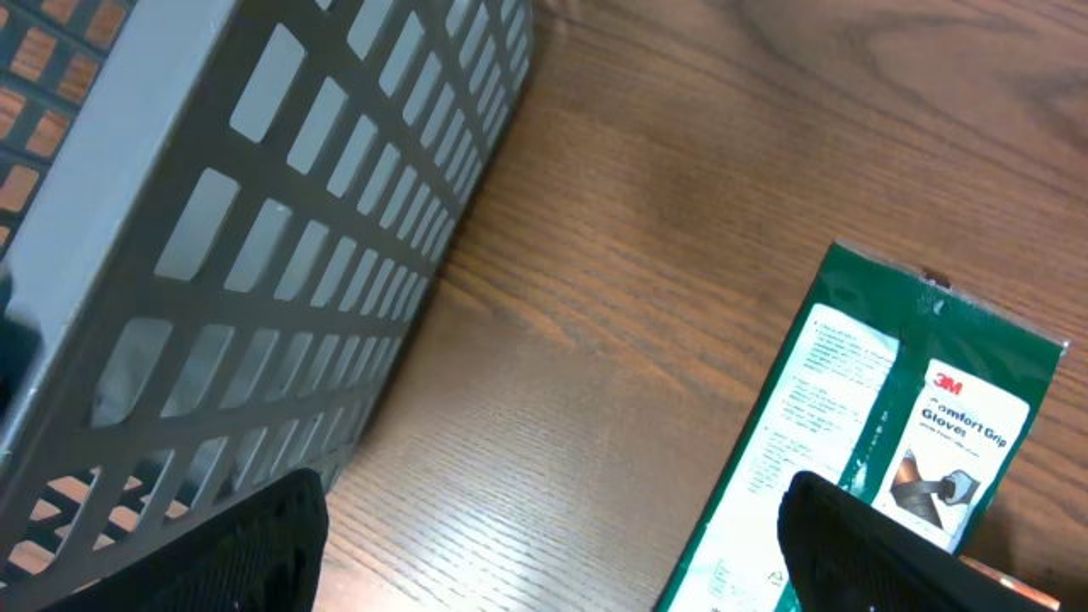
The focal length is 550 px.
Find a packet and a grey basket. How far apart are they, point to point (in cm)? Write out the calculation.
Packet: at (912, 373), depth ≈ 31.2 cm
Grey basket: at (235, 220), depth ≈ 13.1 cm
Offset in the image plane ≈ 28.8 cm
Depth offset = 31.2 - 13.1 = 18.1 cm
Straight-line distance = sqrt(offset in the image plane^2 + depth offset^2) = sqrt(28.8^2 + 18.1^2) = 34.0 cm
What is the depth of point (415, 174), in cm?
22.2
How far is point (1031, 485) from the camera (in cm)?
30.7
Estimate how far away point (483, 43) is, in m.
0.235
